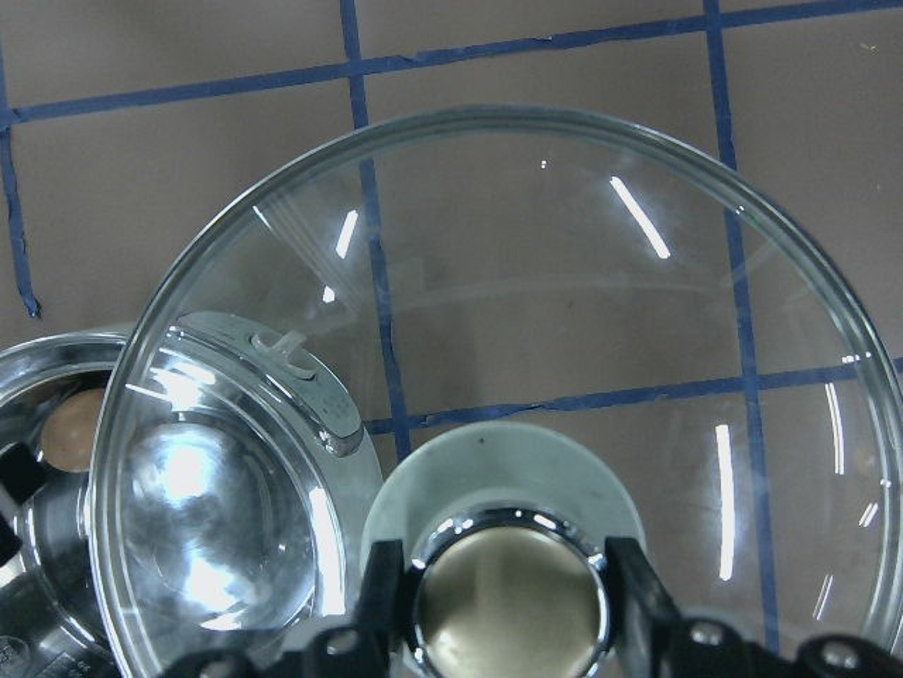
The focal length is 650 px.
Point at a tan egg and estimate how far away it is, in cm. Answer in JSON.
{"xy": [71, 427], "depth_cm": 36.0}
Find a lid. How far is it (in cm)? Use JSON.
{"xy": [562, 271], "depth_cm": 43.4}
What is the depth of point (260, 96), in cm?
43.5
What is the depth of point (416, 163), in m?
0.44
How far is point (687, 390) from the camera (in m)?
0.44
